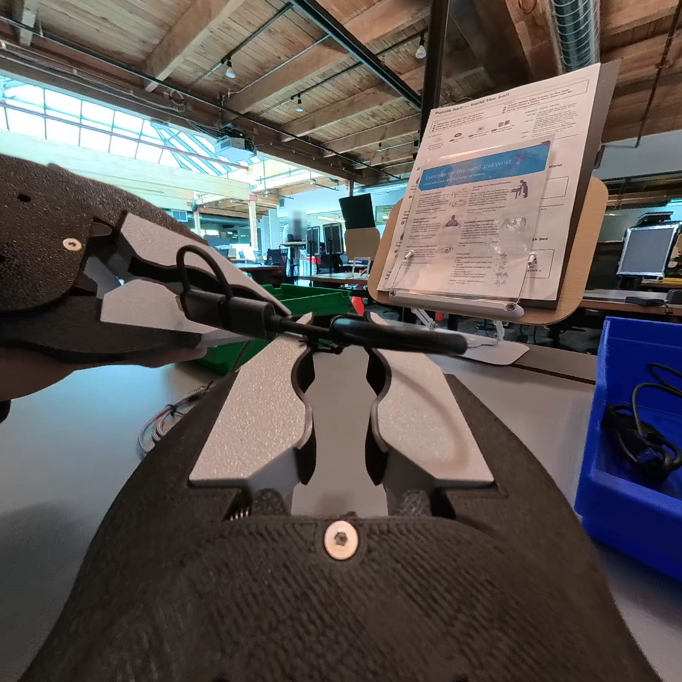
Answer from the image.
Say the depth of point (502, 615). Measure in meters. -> 0.042 m
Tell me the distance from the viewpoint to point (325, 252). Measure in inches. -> 128.0 in
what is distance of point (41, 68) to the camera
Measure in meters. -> 3.444 m
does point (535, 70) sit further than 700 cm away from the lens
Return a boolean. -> false
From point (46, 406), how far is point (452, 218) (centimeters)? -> 63.6 cm
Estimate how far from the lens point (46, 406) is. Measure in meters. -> 0.322 m
